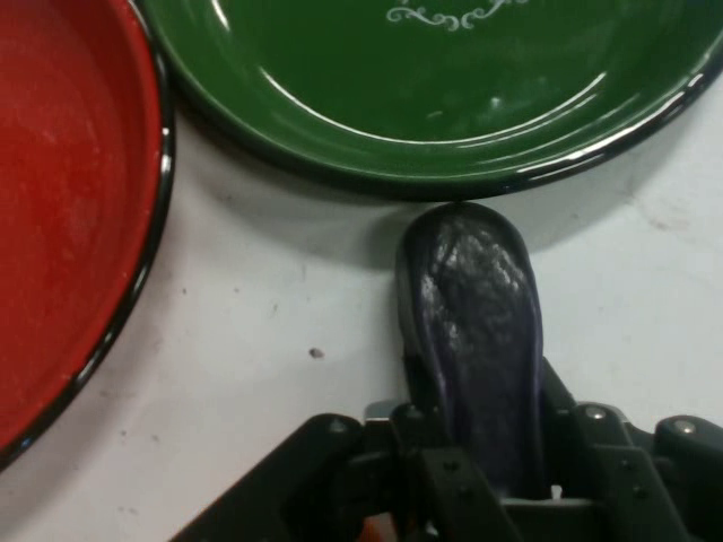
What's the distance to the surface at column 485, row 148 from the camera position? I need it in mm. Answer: About 230 mm
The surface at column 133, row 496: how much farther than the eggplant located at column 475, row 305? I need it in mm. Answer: About 50 mm
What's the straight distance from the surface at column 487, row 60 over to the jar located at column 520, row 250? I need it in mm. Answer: The camera can't see the jar from here.
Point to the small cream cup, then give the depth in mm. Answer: This image doesn't seem to have a small cream cup in it.
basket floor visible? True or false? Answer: False
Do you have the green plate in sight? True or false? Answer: True
